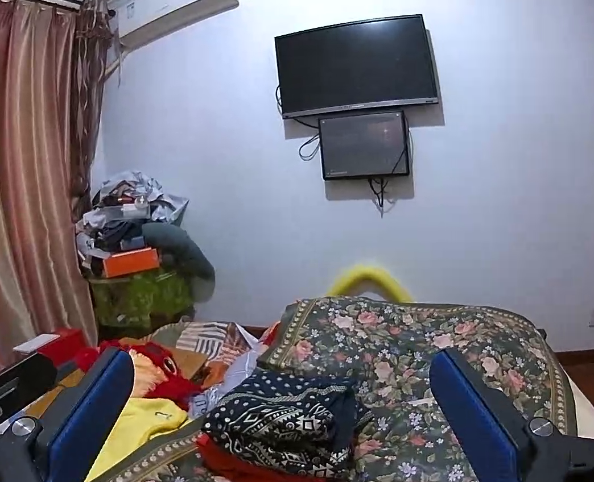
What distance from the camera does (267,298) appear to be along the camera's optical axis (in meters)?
1.88

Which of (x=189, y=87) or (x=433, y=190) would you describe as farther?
(x=189, y=87)

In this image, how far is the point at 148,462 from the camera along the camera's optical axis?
1.441 feet

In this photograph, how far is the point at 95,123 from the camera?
200.2 cm

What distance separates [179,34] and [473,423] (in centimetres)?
228.1

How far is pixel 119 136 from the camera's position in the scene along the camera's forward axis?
205.5cm

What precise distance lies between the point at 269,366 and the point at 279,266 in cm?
107.6

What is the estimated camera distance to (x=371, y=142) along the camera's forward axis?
148.6 cm

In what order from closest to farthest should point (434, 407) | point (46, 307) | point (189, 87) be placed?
point (434, 407)
point (46, 307)
point (189, 87)

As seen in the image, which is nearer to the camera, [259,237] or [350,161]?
[350,161]

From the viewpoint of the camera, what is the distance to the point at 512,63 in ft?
4.15

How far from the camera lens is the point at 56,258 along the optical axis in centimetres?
159.7

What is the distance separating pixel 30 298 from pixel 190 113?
4.504ft

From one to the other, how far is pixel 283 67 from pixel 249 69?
0.767ft

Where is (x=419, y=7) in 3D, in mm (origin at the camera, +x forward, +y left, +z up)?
(1352, -605, 1130)

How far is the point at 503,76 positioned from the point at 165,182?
6.290 feet

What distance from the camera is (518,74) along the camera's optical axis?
1.26 meters

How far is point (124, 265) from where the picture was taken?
153.9 centimetres

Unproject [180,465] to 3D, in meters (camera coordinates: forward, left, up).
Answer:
(0.467, 0.188, -0.367)

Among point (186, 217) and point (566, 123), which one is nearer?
point (566, 123)

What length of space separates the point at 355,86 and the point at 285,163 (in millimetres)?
516

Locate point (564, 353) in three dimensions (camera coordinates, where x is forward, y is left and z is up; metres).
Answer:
(1.370, -1.408, -0.562)

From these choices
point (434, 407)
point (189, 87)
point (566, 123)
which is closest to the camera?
point (434, 407)
